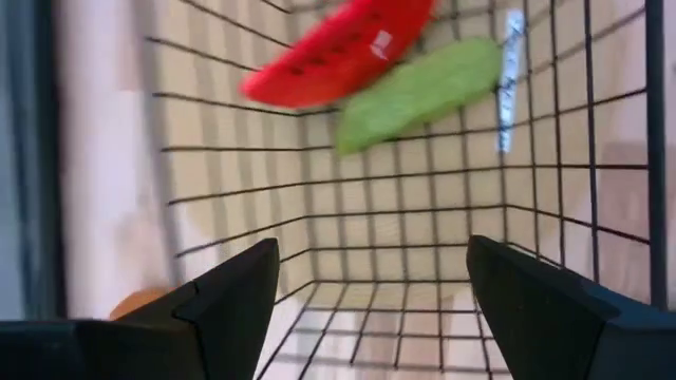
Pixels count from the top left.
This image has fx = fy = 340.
Is the bumpy green vegetable at a distance of at most 10 cm from the gripper's fingertips, in a straight line? Answer: No.
Would the watermelon slice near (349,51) be close enough for the gripper if its fingertips can move just 8.1 cm? Answer: No.
